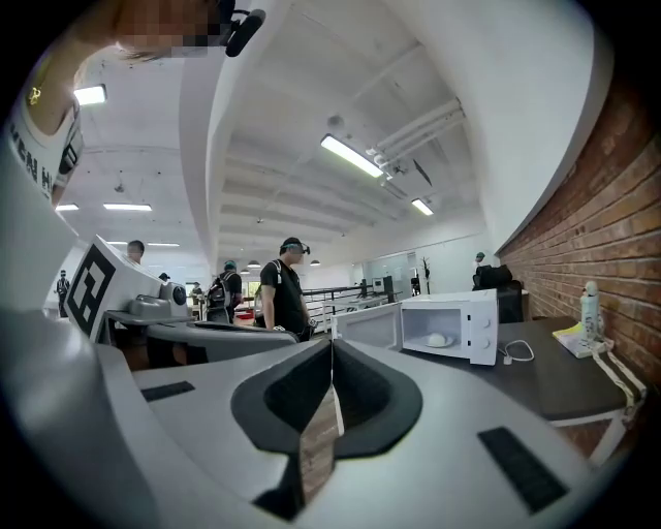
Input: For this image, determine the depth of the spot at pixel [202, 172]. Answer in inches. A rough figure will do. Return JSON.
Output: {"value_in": 40}
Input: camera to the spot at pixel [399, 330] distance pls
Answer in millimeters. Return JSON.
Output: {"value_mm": 701}
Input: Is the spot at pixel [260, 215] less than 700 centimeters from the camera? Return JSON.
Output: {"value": true}
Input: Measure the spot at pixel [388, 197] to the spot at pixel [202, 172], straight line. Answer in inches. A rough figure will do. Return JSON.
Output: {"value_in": 169}
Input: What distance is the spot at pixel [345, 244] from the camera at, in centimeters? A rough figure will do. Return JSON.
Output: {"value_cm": 580}
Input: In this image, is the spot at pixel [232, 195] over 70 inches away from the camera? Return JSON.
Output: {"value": true}
